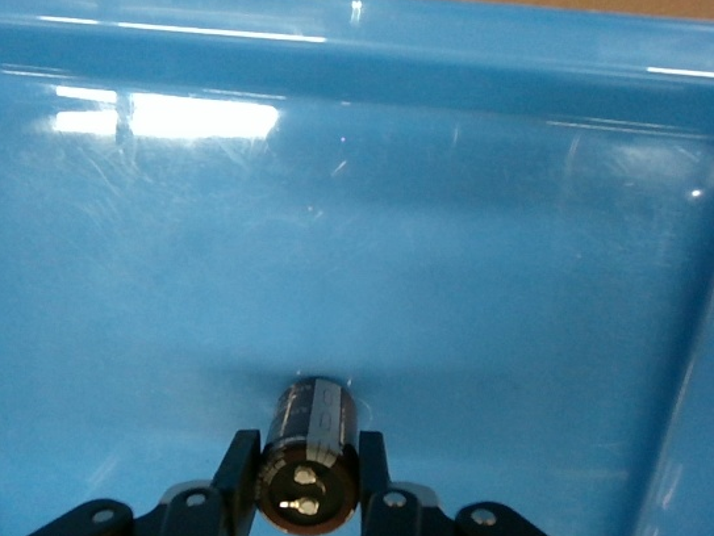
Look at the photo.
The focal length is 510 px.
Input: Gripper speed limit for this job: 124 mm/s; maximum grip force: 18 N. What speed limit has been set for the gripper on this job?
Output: The gripper speed limit is set to 124 mm/s.
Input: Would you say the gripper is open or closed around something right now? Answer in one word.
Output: Closed
Input: Guess how far pixel column 86, row 74 is from the lens. (in inches)
Output: 6.2 in
Input: In this picture, how far from the camera is the capacitor @ column 312, row 414? (in inches)
Output: 6.1 in
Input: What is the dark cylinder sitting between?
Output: The dark cylinder is between the two black fingers of the gripper.
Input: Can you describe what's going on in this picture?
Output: A black gripper at the bottom of the view has its two fingers on either side of a dark cylindrical capacitor with two metal terminals. Behind it is a shiny blue tray that looks otherwise empty, with scratches and bright light reflections on its surface.
Input: Tell me the distance from the camera to the blue tray @ column 467, row 268. (in inches)
Output: 6.7 in
Input: Camera-to-pixel column 288, row 379 range? (in inches)
Output: 7.2 in
